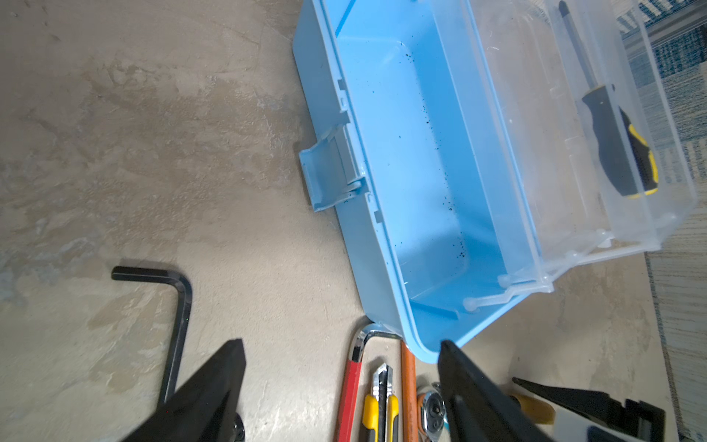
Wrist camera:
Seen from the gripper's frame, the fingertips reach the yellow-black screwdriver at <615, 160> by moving 21.3cm to the right, 3.7cm up and 12.1cm forward.
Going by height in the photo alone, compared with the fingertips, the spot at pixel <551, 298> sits higher.
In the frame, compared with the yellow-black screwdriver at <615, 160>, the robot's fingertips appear lower.
